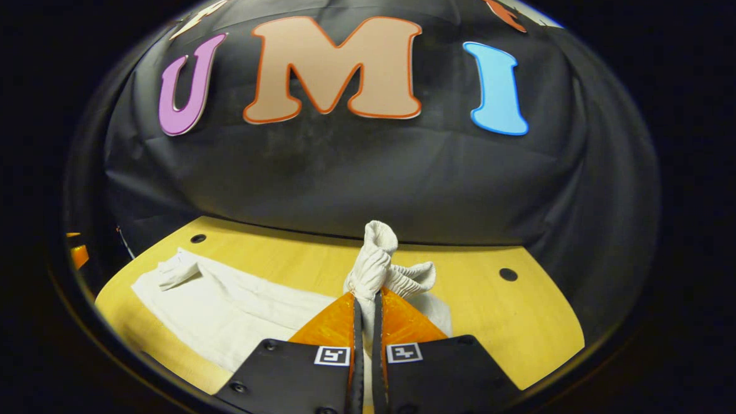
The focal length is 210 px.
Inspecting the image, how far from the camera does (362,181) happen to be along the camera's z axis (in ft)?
1.379

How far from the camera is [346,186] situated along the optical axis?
1.403 ft

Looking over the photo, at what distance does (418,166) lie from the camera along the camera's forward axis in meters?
0.396

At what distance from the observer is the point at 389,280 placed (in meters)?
0.149

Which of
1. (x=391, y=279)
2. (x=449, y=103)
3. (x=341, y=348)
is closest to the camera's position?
(x=341, y=348)

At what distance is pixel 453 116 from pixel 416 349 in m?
0.412

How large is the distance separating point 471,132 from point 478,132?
0.016m

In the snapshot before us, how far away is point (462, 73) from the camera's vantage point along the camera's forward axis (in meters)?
0.279

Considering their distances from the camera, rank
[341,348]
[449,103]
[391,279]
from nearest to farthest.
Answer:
[341,348] < [391,279] < [449,103]

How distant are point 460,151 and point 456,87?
0.504 ft

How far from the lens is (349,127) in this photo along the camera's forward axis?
1.170 ft

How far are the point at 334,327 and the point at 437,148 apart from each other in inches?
15.19

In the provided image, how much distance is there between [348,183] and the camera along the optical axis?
1.393 feet

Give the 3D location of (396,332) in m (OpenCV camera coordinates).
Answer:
(0.014, 0.070, 0.079)

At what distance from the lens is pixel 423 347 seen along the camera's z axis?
0.062 meters

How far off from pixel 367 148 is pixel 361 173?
0.062m

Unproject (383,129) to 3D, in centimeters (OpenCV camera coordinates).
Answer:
(3.1, -17.0, 35.8)

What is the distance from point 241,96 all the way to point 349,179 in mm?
332

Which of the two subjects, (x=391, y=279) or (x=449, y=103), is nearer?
(x=391, y=279)

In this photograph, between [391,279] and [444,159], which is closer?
[391,279]

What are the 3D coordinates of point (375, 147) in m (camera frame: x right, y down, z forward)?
(0.015, -0.132, 0.379)

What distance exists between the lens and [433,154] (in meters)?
0.380

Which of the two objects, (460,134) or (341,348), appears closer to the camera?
(341,348)
